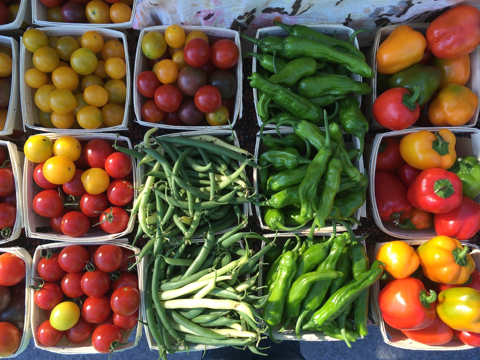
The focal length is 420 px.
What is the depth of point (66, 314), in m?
0.504
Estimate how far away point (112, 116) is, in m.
0.522
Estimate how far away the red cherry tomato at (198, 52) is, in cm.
49.9
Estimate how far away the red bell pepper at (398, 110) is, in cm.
49.6
